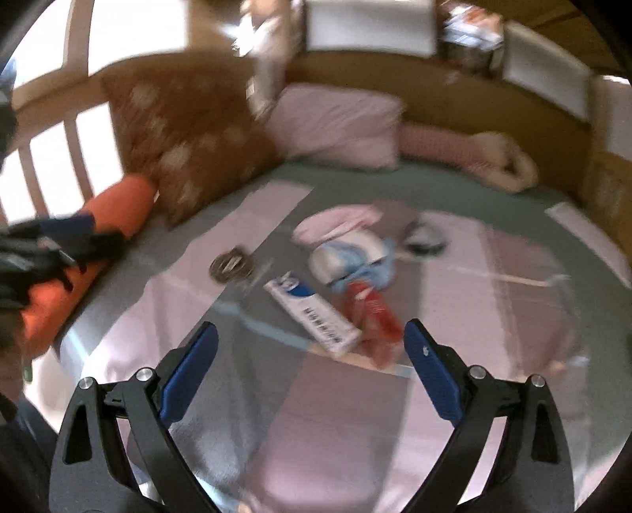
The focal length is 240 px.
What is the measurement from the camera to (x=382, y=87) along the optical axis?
995mm

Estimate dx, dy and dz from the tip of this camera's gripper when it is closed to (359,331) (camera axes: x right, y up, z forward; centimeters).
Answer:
(5.0, -4.6, 12.6)

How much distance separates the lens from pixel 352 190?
59.6cm

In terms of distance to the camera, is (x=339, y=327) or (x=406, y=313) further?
(x=406, y=313)

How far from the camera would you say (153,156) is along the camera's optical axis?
1.434 ft

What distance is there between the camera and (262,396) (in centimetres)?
21.3

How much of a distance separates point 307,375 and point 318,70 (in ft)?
4.588

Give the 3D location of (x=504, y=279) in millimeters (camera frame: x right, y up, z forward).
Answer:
(337, -41, 330)

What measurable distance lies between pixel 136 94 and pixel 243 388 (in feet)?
2.063

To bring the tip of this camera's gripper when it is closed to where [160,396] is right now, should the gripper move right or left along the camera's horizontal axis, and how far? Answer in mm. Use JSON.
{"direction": "left", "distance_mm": 51}

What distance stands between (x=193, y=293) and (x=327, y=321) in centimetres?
20.1

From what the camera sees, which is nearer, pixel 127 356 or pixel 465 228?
pixel 127 356

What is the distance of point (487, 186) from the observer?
0.691 metres

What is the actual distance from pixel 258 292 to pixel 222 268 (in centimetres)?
8.5

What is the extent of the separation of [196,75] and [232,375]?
707mm

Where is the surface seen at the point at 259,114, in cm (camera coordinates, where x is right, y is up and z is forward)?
(-23.3, 62.1, 91.8)

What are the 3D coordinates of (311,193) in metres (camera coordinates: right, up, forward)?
(-0.004, 0.153, 0.578)

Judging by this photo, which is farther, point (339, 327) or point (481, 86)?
point (481, 86)

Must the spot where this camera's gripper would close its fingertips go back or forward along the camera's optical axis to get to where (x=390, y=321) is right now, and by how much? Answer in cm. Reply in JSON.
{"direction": "forward", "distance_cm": 9.5}

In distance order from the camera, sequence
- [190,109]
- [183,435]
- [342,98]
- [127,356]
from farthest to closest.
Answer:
[342,98]
[190,109]
[127,356]
[183,435]

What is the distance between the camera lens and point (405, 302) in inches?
12.30

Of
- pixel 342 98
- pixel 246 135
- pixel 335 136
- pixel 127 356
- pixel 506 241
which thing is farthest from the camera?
pixel 342 98

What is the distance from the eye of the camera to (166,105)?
0.416 meters

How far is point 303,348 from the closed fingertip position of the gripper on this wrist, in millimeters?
150

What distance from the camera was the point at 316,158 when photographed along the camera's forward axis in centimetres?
76.0

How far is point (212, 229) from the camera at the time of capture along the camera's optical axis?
17.88 inches

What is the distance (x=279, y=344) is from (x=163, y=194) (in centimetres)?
42.0
